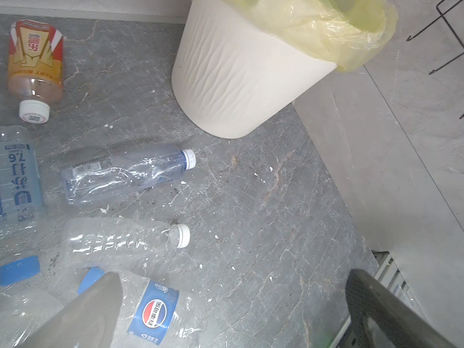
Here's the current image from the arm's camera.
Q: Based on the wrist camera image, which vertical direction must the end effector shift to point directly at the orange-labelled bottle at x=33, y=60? Direction: up.
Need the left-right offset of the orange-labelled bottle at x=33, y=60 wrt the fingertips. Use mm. Roughly 263 millimeters left.
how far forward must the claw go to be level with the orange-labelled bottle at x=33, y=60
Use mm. 267 millimeters or so.
